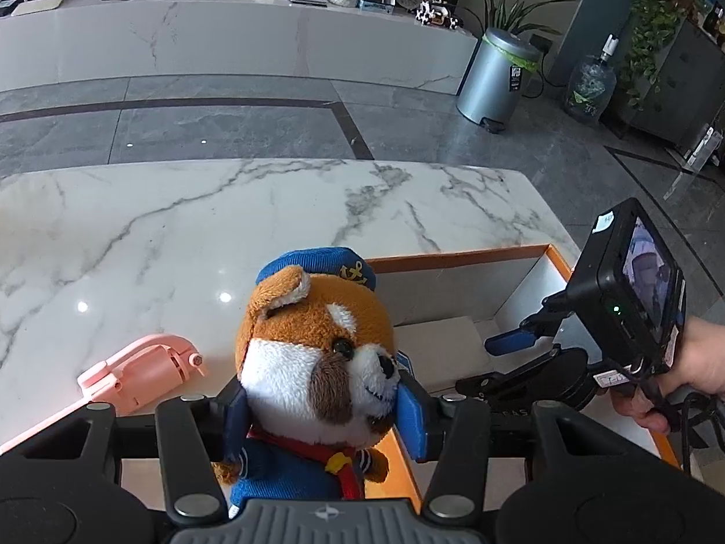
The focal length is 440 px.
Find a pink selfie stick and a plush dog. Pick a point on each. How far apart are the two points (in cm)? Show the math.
Pink selfie stick: at (158, 363), depth ≈ 29.7 cm
Plush dog: at (313, 353), depth ≈ 12.2 cm
Offset across the image ≈ 12.6 cm
Depth offset = 29.7 − 12.2 = 17.5 cm
Total distance = √(offset across the image² + depth offset²) = √(12.6² + 17.5²) = 21.6 cm
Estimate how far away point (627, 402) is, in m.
0.226
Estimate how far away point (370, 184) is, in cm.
53.5
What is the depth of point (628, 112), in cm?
202.3
